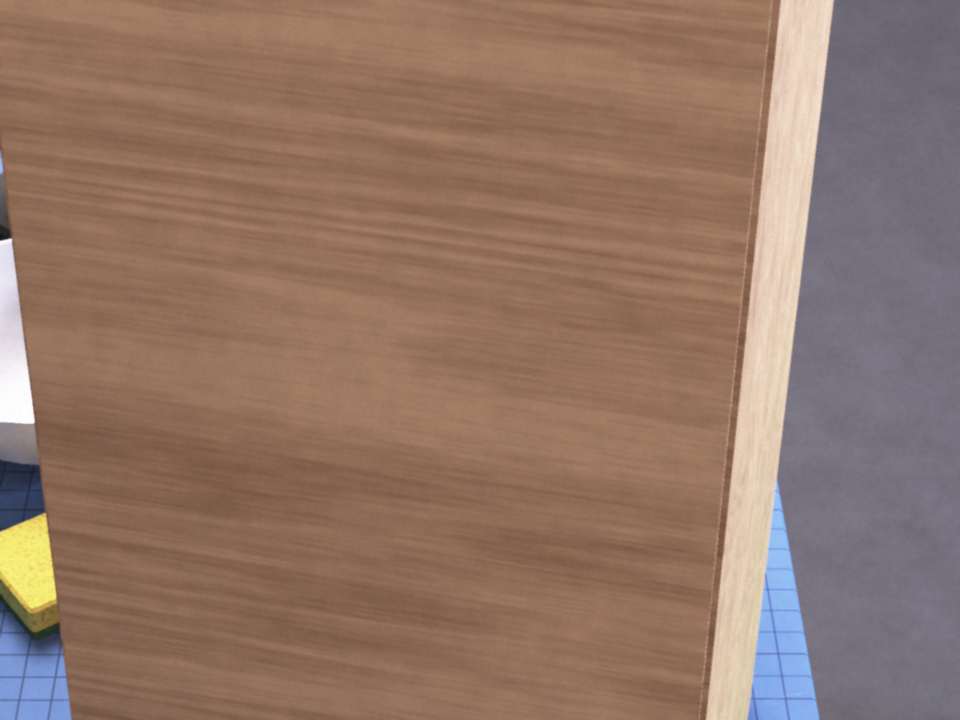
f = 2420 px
Which has the lower depth value, the surface at column 613, row 413 or the surface at column 22, row 375? Format: JSON
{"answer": "surface at column 613, row 413"}
How long would a straight line from the surface at column 816, row 103 to the surface at column 21, row 551 be (m)? Round it. Format: JSON
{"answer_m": 0.6}
Give me the depth of the surface at column 43, row 536. Give it in m. Round it. Format: JSON
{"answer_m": 1.4}
